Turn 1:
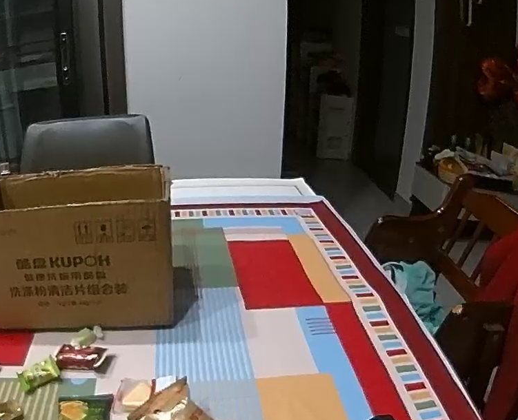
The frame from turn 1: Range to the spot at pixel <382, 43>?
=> 3.25 m
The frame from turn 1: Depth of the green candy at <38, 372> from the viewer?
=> 0.35 m
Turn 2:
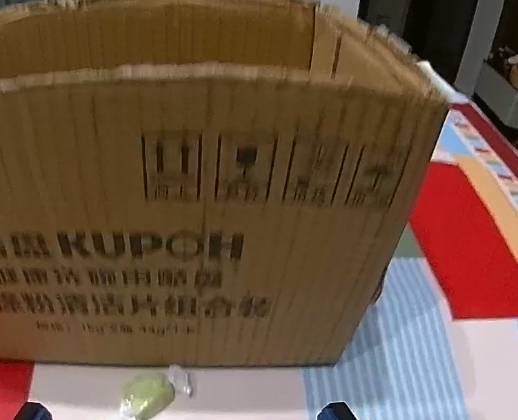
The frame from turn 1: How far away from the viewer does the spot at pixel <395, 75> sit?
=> 3.01 m
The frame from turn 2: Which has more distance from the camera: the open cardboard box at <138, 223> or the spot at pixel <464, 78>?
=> the spot at pixel <464, 78>
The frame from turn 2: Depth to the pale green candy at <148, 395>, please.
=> 0.18 m
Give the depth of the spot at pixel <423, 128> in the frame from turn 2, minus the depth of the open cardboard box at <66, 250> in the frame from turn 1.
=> -0.27 m
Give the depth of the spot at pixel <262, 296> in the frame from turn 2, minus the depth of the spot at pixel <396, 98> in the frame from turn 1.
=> -2.85 m
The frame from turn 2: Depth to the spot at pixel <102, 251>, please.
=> 0.14 m
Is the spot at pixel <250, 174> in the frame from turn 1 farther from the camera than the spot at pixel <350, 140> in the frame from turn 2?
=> yes
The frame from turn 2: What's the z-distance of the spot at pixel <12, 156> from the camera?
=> 0.11 m
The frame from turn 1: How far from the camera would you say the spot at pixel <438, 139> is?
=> 2.56 m
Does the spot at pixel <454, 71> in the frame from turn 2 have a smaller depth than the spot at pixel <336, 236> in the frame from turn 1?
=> no
